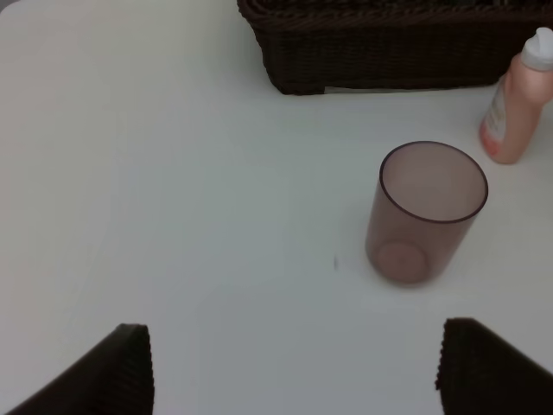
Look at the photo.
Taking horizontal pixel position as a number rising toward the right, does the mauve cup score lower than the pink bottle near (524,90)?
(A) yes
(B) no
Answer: A
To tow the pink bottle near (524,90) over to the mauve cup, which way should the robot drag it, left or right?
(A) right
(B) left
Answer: B
